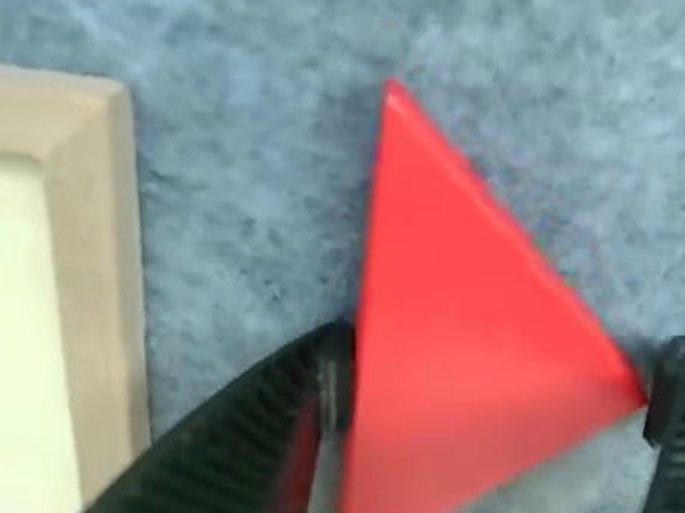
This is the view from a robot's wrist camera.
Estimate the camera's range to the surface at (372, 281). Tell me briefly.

About 10.3 centimeters.

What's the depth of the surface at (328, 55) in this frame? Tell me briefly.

Looks like 9.4 centimeters.

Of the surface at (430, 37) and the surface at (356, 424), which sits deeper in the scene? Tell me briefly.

the surface at (356, 424)

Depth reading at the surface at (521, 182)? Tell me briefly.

Maybe 10.1 centimeters.

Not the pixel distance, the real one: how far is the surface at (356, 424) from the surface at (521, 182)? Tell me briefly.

I'd say 4.7 centimeters.

